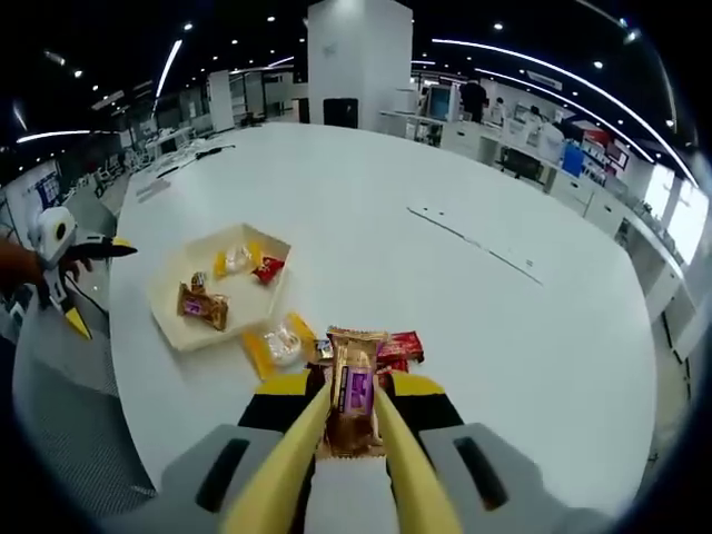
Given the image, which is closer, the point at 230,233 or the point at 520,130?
the point at 230,233

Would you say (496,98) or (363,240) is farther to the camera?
(496,98)

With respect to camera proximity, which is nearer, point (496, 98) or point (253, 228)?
point (253, 228)

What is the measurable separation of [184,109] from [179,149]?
5.242 metres

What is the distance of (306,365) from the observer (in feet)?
0.710

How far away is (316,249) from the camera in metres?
0.352

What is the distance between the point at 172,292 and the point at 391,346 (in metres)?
0.306

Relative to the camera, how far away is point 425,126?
302.0cm

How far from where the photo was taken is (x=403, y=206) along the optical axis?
458 millimetres

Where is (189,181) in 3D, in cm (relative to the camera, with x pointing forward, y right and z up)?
(62.7, -56.0, 30.5)

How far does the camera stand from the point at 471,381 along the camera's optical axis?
20.3cm

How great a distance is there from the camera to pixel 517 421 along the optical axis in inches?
6.31

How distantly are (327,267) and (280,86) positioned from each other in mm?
6702

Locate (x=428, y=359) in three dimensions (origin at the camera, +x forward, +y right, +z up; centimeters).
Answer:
(22.5, 8.1, -9.4)

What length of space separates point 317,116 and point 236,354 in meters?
3.431

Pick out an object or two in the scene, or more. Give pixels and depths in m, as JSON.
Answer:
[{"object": "tray", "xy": [167, 307], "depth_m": 0.249}, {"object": "brown wrapped snack", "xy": [354, 392], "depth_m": 0.101}, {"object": "desk", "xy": [467, 300], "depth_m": 0.282}]

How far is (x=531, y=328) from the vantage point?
243 mm

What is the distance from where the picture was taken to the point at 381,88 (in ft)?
7.476
